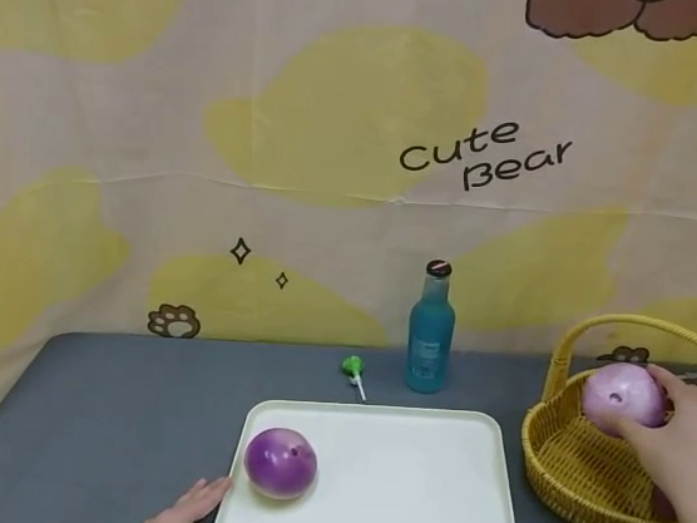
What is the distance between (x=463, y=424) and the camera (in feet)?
2.346

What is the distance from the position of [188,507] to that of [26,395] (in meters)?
0.316

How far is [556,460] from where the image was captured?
2.227 ft

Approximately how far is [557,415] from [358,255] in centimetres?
32.0

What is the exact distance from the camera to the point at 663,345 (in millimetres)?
800

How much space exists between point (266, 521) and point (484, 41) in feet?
1.871

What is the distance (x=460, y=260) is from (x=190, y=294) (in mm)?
371

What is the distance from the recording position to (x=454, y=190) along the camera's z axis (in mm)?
671

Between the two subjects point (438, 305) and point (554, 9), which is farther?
point (438, 305)

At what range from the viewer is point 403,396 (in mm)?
786

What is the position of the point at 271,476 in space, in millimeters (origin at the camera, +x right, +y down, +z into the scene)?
(-79, 249, 619)

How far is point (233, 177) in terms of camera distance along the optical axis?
27.28 inches

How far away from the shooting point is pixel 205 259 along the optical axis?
781 mm

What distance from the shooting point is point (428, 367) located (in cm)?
74.0

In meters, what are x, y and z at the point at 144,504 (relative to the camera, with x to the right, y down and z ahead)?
(-0.216, 0.285, 0.633)

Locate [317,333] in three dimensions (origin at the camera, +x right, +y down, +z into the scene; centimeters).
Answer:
(-4.4, 11.4, 84.9)

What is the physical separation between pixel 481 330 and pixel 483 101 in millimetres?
363

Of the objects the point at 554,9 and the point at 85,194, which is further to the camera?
the point at 85,194

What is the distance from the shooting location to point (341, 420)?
72.0cm

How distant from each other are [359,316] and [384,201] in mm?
211
